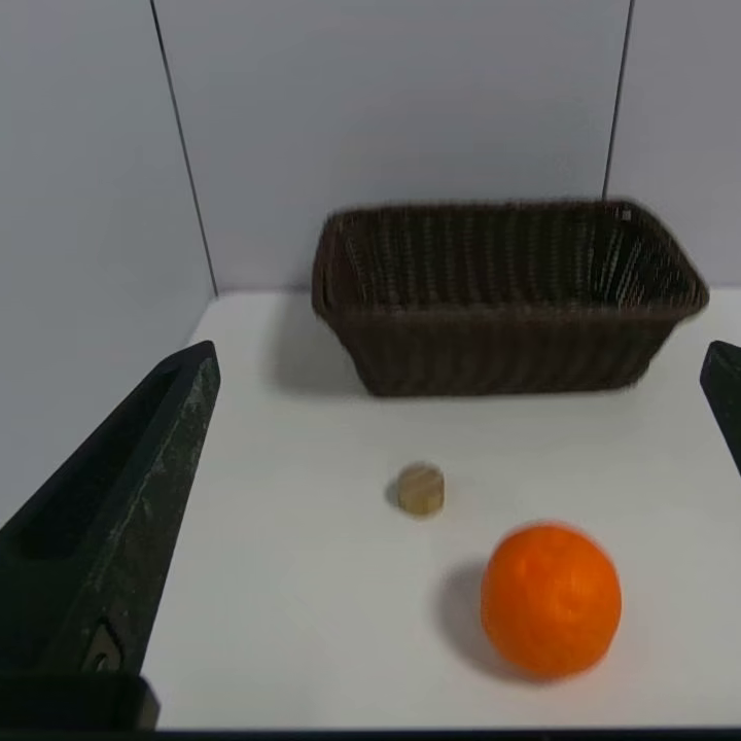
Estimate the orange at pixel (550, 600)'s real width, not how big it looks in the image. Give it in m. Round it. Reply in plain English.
A grasp on the orange at pixel (550, 600) requires a jaw opening of about 0.07 meters.
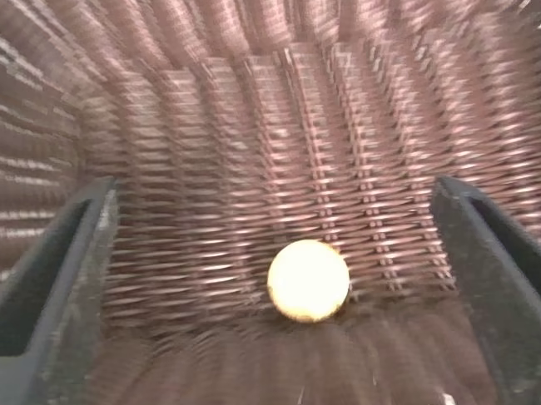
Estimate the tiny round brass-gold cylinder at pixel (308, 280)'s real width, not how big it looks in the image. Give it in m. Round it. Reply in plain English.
A grasp on the tiny round brass-gold cylinder at pixel (308, 280) requires a jaw opening of about 0.04 meters.
